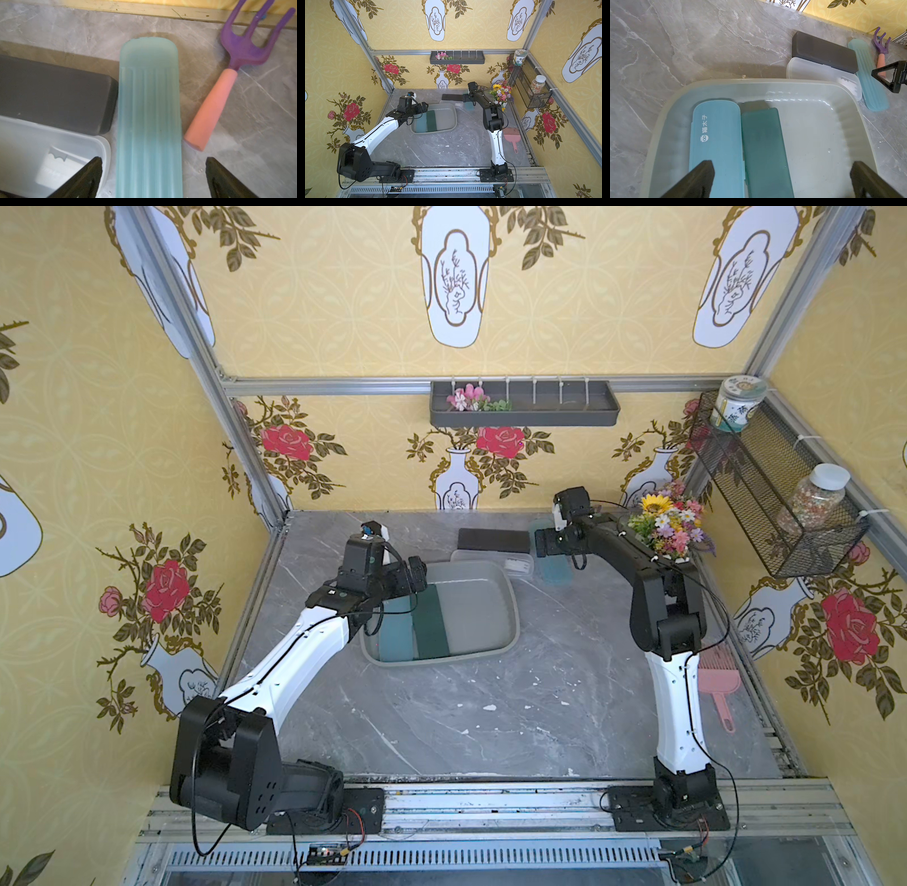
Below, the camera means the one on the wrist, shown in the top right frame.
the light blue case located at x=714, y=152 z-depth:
0.22 m.
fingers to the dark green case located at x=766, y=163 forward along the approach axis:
0.10 m.
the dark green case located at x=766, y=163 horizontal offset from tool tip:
0.02 m left.
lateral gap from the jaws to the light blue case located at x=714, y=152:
0.10 m left.
